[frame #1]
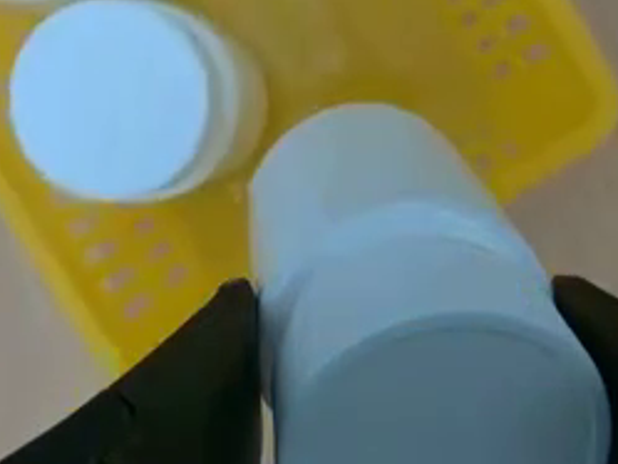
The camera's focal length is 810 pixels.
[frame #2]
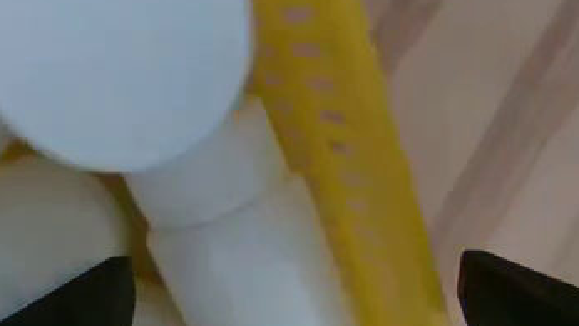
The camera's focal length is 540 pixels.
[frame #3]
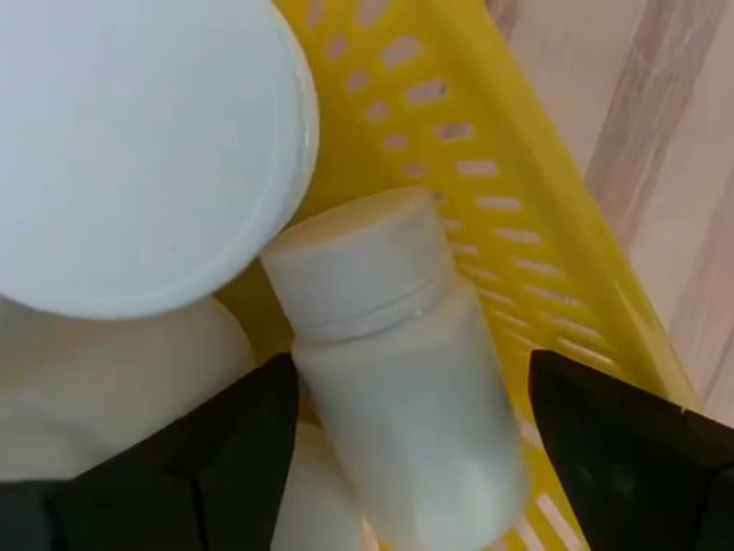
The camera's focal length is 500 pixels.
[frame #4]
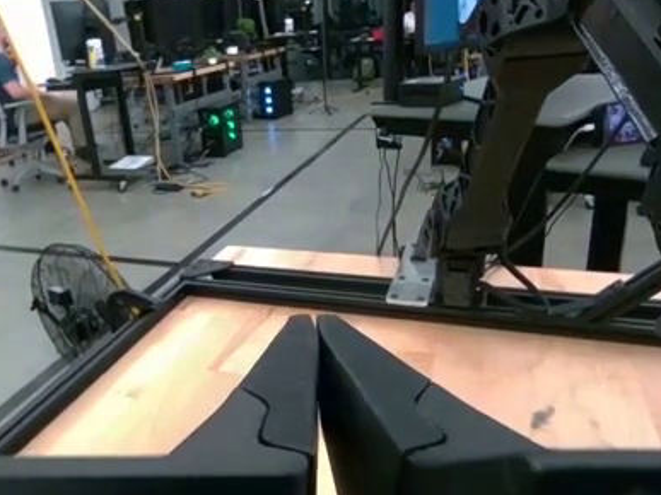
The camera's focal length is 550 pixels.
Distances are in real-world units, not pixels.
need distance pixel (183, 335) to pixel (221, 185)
approximately 156.7 inches
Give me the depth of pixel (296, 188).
approximately 169.5 inches
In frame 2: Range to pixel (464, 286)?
approximately 4.2 inches
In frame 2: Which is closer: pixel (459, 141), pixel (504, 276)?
pixel (504, 276)
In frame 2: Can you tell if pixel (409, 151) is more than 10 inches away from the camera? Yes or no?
no
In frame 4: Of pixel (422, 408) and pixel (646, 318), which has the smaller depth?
pixel (422, 408)
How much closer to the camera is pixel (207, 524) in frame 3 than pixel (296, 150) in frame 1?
2.9 inches
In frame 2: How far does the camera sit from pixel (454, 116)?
approximately 6.8 inches
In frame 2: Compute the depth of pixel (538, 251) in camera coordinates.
approximately 7.6 inches
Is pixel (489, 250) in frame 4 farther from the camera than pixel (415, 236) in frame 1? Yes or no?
yes
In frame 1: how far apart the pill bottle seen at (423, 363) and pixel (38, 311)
approximately 6.7 inches
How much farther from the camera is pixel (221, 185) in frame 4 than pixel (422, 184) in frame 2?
171.9 inches
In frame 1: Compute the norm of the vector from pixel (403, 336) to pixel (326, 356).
approximately 0.3 inches
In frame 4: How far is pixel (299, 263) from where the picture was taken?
approximately 34.0 inches
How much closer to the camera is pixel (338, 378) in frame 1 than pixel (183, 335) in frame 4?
23.7 inches
